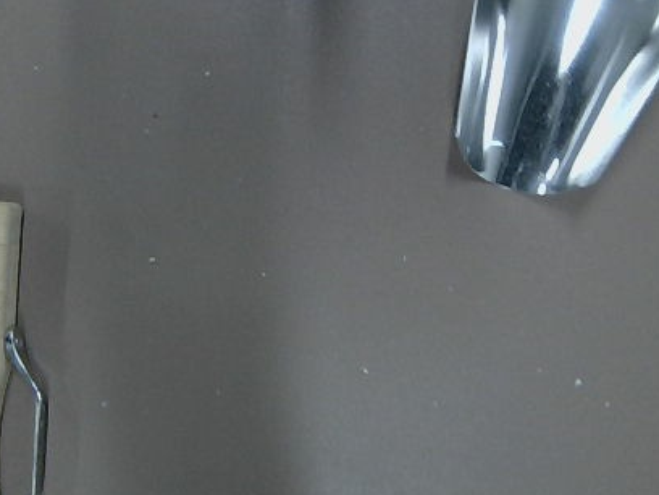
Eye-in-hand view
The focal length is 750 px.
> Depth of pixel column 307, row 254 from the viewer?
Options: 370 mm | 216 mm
370 mm
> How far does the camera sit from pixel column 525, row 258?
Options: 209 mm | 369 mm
369 mm
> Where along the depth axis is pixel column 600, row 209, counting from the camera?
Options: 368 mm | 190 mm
368 mm
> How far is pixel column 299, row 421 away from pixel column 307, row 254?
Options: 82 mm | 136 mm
82 mm
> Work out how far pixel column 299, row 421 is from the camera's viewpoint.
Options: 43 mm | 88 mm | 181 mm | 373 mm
373 mm
